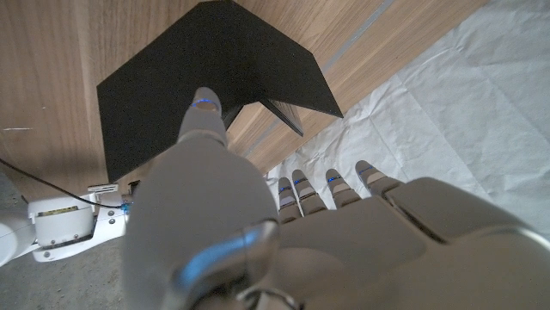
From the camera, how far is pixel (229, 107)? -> 17.4 cm.
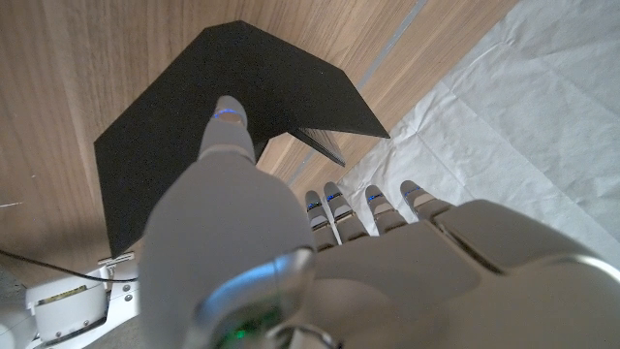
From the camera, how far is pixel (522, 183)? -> 43.5 cm.
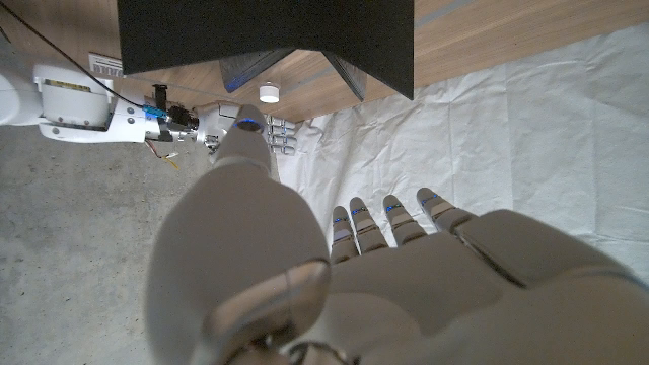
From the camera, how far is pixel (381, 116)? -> 68.7 cm.
